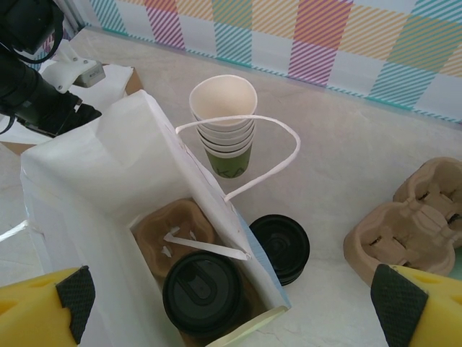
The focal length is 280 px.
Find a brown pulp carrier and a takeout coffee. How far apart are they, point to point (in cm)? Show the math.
Brown pulp carrier: at (170, 228), depth ≈ 45.8 cm
Takeout coffee: at (203, 293), depth ≈ 30.0 cm
Difference across the image ≈ 7.8 cm
Depth difference = 45.8 - 30.0 = 15.8 cm
Total distance = sqrt(difference across the image^2 + depth difference^2) = sqrt(7.8^2 + 15.8^2) = 17.6 cm
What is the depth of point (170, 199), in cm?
43.3
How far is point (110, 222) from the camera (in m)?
0.36
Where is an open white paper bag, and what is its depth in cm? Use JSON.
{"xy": [94, 174], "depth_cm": 29.0}
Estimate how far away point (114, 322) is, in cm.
23.1
